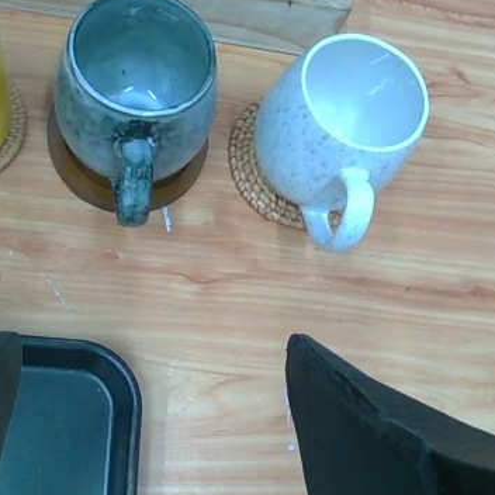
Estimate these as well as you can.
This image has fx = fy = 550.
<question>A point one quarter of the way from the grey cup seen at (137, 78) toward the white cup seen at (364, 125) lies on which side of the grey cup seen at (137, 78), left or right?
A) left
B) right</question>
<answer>B</answer>
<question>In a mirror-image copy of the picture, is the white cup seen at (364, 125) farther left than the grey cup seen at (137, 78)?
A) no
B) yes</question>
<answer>B</answer>
